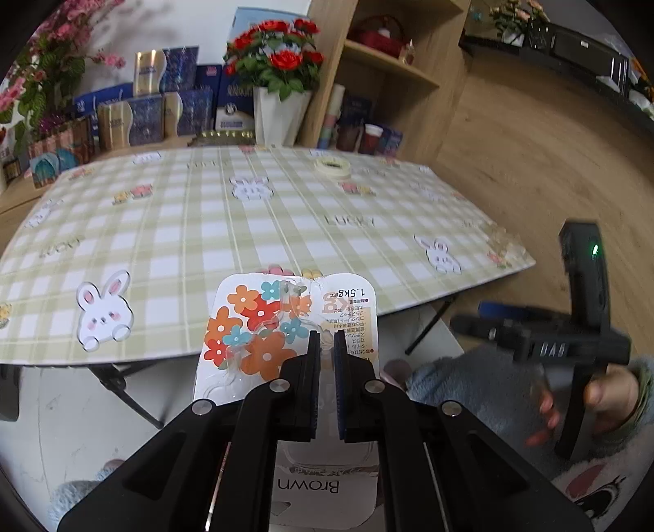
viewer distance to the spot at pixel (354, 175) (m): 0.58
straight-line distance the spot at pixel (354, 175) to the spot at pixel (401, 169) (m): 0.26
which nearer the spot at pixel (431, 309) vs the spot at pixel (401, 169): spot at pixel (401, 169)
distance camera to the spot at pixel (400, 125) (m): 0.88
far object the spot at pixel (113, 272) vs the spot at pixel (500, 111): spot at pixel (500, 111)
